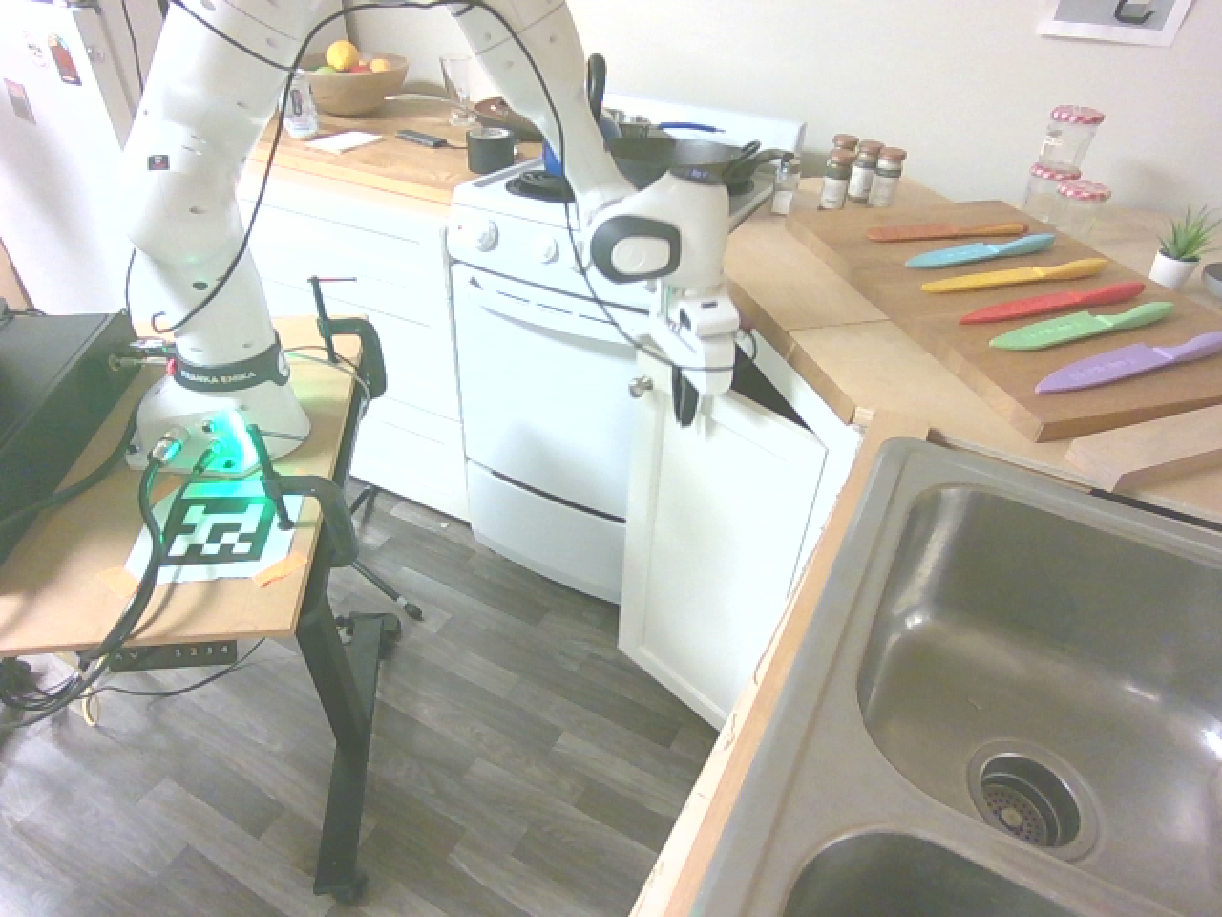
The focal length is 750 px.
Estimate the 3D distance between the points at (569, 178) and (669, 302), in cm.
19.7
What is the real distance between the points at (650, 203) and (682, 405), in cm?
29.4
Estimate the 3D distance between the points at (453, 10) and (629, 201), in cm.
27.1
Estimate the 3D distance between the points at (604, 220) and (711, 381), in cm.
23.5
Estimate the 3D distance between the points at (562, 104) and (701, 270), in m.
0.254
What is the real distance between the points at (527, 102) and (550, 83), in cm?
3.3
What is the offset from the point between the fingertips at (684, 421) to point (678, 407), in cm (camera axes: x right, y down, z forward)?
-1.0, -1.8, -2.0
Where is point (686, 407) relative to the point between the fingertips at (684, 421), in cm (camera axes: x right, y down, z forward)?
0.0, -1.8, -2.7
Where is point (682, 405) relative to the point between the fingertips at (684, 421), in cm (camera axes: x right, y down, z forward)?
-0.6, -2.0, -3.2
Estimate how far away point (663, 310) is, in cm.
97.1
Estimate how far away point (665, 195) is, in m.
0.877
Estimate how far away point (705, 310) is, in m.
0.926
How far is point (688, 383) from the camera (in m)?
1.032
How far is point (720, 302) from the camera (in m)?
0.939
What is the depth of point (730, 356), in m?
0.937
